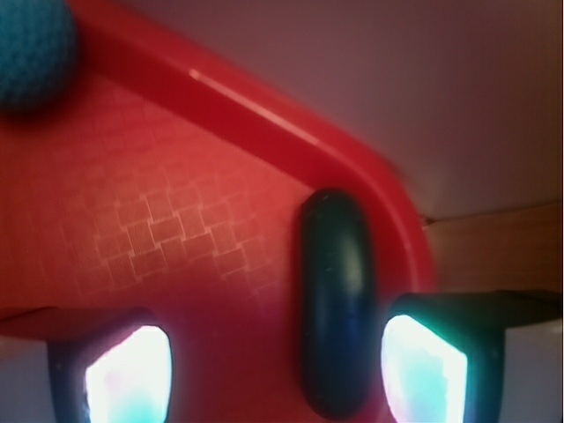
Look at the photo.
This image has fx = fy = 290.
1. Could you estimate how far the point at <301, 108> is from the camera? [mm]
105 mm.
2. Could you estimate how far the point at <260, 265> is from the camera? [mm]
108 mm.
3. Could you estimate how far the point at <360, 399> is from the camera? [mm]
92 mm.
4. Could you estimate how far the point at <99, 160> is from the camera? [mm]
97 mm.
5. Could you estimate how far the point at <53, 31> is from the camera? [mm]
72 mm.
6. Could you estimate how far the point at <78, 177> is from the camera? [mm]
94 mm.
